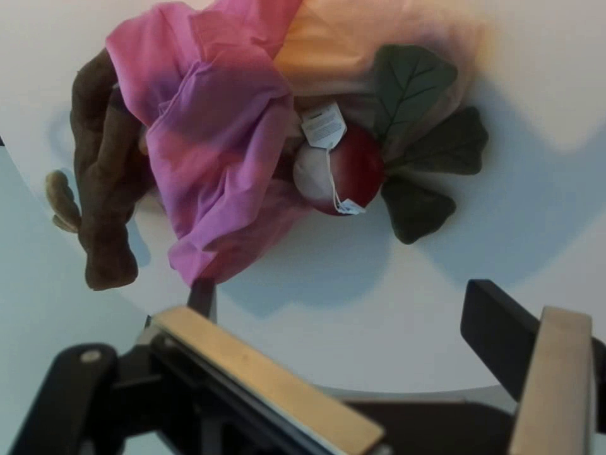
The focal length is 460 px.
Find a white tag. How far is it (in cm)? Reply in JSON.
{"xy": [324, 125], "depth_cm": 39.2}
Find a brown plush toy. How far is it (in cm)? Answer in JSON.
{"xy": [110, 162], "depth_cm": 37.6}
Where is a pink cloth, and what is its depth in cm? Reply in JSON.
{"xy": [206, 92], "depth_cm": 31.7}
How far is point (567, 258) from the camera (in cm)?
51.3
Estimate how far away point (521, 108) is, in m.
0.417
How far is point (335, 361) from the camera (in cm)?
62.3
